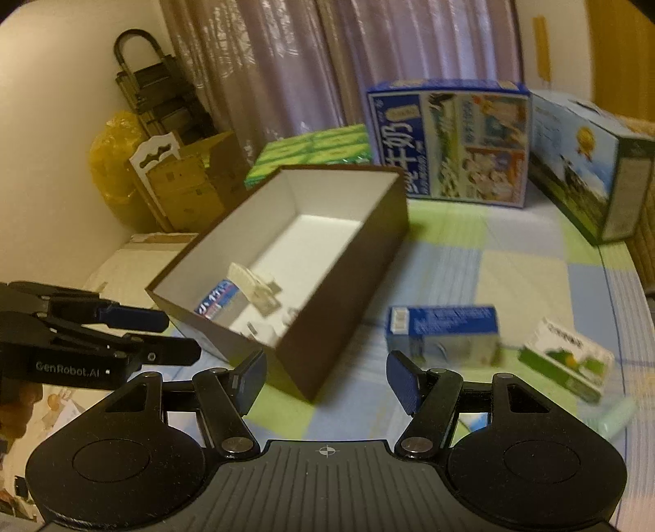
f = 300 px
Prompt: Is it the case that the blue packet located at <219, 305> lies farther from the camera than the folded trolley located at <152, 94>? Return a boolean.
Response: false

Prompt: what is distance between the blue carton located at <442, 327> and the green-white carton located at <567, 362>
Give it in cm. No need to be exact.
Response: 16 centimetres

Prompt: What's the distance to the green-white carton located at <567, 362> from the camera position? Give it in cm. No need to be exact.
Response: 25 centimetres

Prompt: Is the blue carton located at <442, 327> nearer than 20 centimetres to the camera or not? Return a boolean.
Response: false

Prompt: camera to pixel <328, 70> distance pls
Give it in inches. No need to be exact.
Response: 50 inches

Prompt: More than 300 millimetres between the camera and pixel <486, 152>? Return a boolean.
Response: true

